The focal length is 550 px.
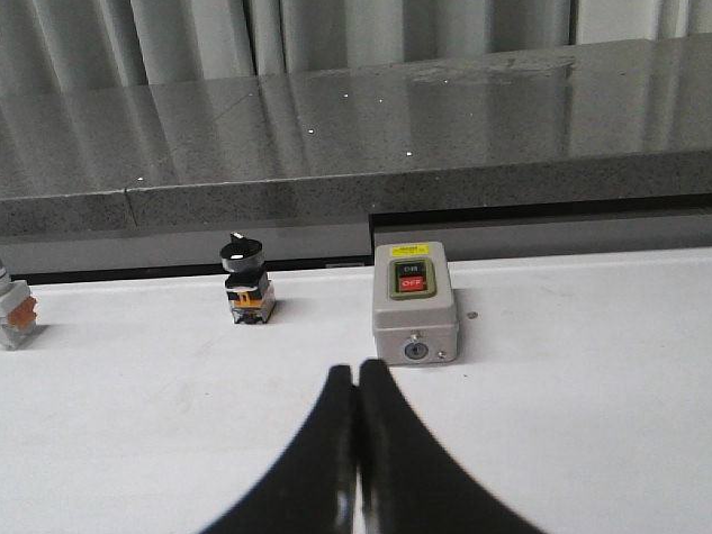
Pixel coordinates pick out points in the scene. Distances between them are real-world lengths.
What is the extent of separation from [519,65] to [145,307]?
67.9cm

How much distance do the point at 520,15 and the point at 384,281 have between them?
32.27 inches

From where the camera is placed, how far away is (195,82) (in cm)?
103.2

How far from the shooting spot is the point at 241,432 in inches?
14.21

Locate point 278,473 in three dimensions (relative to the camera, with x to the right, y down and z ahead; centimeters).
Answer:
(-1.0, 2.7, 7.4)

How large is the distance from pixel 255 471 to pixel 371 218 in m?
0.259

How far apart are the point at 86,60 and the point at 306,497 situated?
1252 mm

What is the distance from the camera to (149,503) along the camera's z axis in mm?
319

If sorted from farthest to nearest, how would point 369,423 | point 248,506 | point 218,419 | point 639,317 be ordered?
point 639,317 > point 218,419 > point 369,423 > point 248,506

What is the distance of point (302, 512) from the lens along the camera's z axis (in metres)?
0.065

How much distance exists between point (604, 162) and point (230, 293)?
1.072 feet

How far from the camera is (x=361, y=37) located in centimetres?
106.5

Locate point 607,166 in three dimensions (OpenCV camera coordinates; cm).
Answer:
(20.8, -8.3, 46.1)

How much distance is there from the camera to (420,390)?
1.234 feet

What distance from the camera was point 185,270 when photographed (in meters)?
0.564

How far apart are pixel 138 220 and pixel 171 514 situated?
0.297 meters

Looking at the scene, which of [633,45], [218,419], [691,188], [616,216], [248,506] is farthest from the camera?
[633,45]

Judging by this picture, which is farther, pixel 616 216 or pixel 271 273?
pixel 271 273

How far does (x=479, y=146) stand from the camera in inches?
20.50

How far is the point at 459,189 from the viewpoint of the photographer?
1.581 feet

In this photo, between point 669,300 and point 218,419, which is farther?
point 669,300

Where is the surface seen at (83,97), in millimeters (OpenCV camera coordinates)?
(-484, -302, 985)

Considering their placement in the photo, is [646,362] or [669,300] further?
[669,300]
